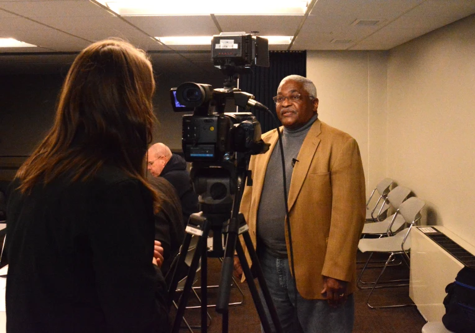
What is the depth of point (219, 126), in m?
1.262
